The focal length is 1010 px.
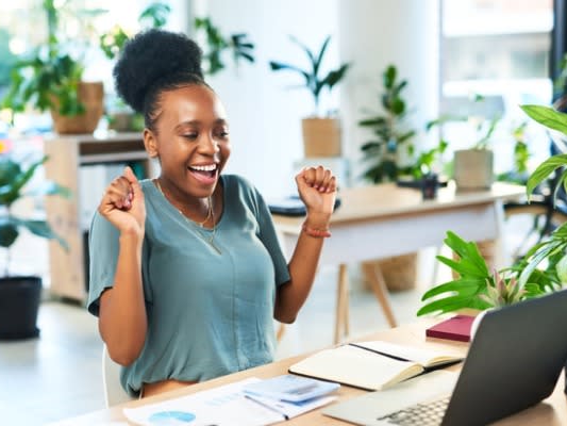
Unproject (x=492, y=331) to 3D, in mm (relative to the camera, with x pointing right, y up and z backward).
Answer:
(313, -178, -1535)

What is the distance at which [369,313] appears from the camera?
5818mm

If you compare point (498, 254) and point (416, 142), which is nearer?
point (498, 254)

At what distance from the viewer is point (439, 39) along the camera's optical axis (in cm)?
690

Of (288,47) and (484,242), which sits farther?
(288,47)

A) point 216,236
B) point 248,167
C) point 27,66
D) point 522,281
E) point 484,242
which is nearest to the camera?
point 522,281

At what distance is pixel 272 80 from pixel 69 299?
2117 millimetres

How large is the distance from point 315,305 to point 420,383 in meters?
4.26

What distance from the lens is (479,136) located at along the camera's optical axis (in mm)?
7183

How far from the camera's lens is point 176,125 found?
86.4 inches

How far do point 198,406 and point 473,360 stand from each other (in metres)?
0.50

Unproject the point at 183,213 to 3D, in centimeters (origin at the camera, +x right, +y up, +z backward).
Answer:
(-23, 0, -228)

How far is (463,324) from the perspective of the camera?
230 centimetres

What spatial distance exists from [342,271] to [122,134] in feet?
7.11

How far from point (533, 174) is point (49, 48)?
15.1ft

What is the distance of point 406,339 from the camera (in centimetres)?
225

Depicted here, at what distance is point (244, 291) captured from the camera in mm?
2233

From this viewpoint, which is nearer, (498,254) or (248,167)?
(498,254)

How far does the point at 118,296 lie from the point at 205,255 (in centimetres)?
26

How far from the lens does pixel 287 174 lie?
24.2ft

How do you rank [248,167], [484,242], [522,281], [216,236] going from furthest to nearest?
[248,167] > [484,242] > [216,236] > [522,281]

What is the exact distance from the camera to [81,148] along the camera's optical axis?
636 centimetres

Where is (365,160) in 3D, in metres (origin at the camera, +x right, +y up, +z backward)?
(0.52, 0.34, -6.47)
